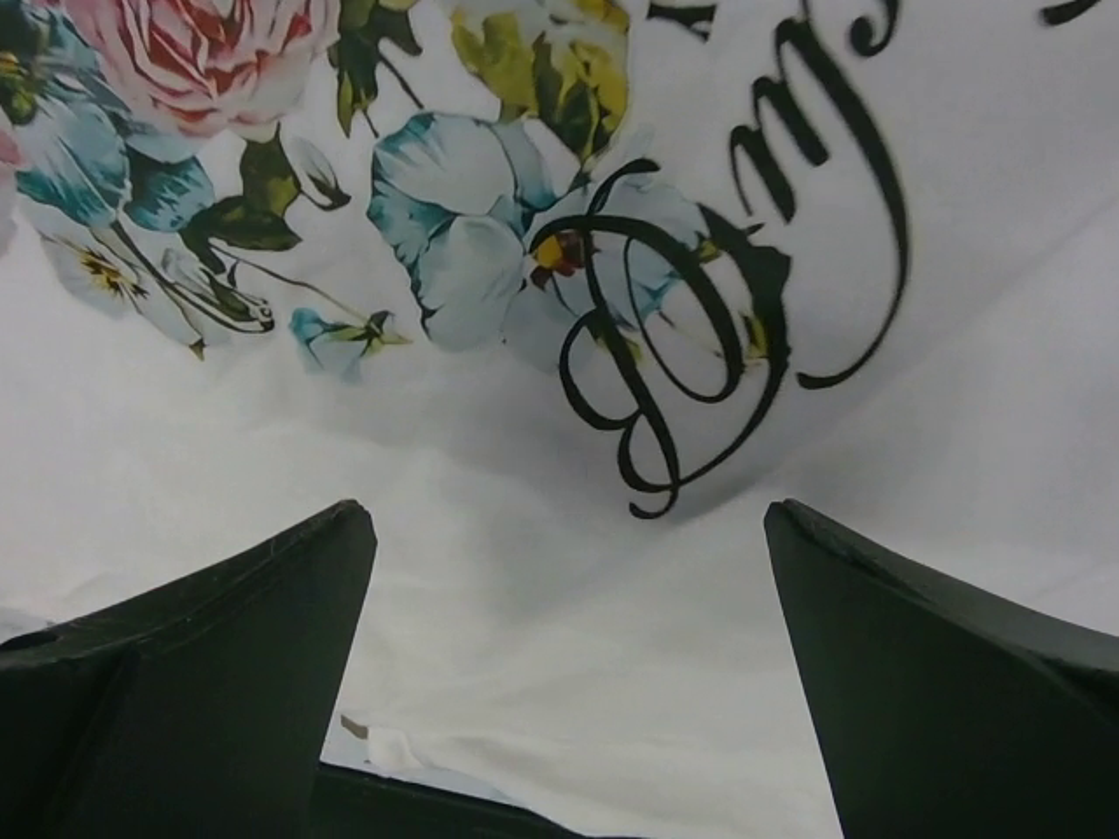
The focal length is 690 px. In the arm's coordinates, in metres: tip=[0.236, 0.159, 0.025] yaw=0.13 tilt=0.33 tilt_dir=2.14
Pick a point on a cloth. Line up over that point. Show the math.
Cloth: at (623, 275)
Where the gripper would land: (579, 460)
Error right in the image ≈ 0.009 m
Error up in the image ≈ 0.047 m
Image right, in the arm's axes = (cos(yaw), sin(yaw)) = (cos(0.13), sin(0.13)) = (0.992, 0.130)
Image up, in the arm's axes = (-sin(yaw), cos(yaw)) = (-0.130, 0.992)
Move = error right × image right + error up × image up = 0.009 × (0.992, 0.130) + 0.047 × (-0.130, 0.992) = (0.003, 0.048) m
Target = tip + move = (0.236, 0.159) + (0.003, 0.048) = (0.239, 0.207) m
Distance to move = √(0.003² + 0.048²) = 0.048 m
Lined up to begin with (within 0.02 m)? 0.048 ≥ 0.02, so no
